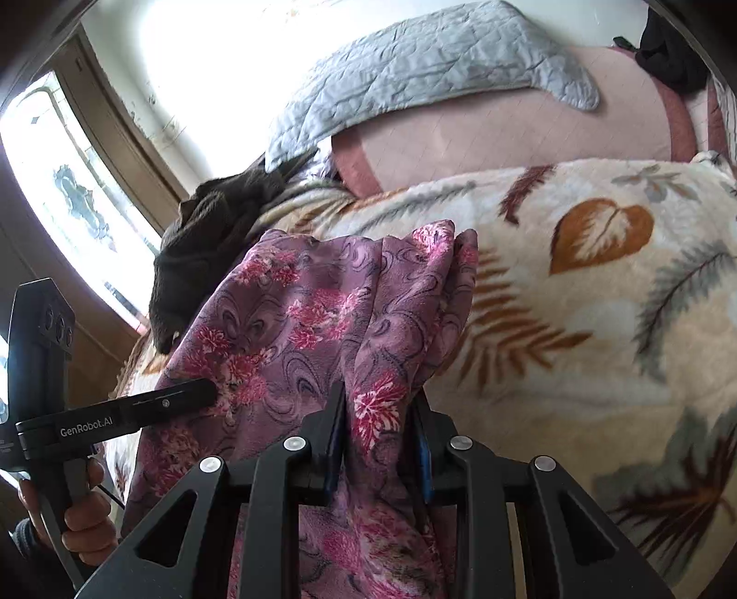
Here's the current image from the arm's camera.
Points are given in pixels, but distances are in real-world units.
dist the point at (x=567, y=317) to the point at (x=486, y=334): 6.5 cm
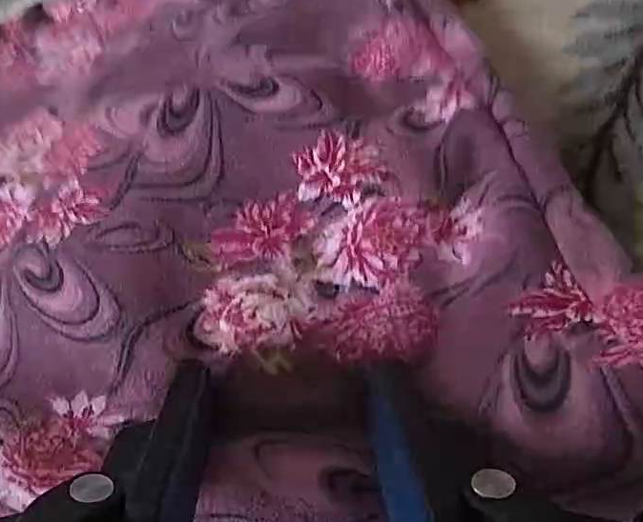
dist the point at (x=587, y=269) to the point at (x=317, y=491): 6.6 cm
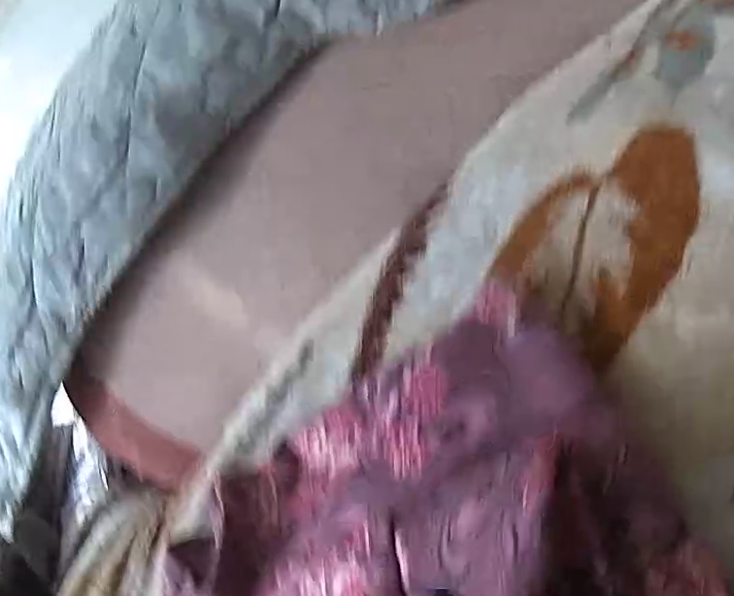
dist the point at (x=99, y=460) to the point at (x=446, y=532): 57.1 cm
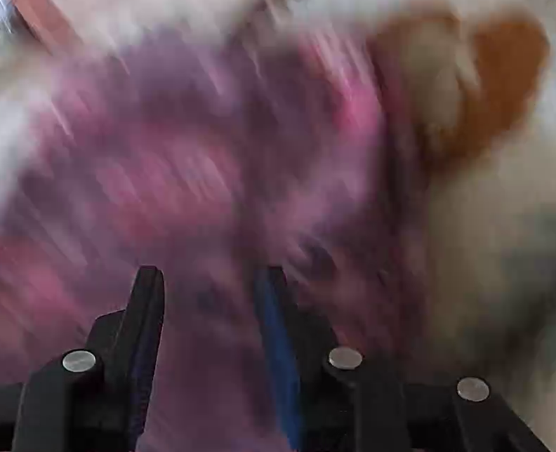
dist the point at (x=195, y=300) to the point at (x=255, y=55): 11.0 cm
